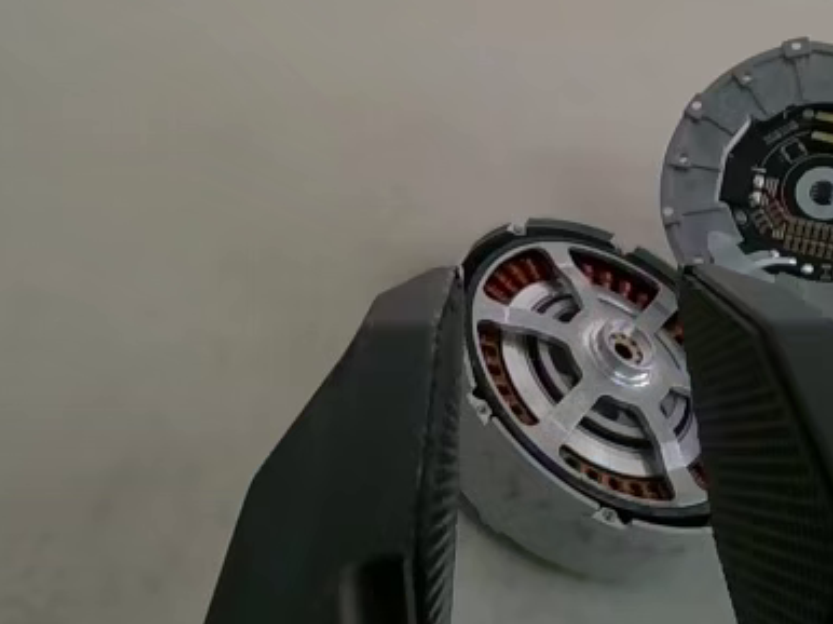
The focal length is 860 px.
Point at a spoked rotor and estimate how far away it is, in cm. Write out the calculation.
Position in the image: (596, 370)
Endpoints: (584, 227), (584, 575)
Size in the image = 575 − 227 = 348 px
Actual size ≈ 8.3 cm
Depth = focal length × actual size / size in the image = 860 × 8.3 / 348 = 20.5 cm
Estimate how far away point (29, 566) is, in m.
0.144
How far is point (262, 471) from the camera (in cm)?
6.8
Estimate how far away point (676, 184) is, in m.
0.239
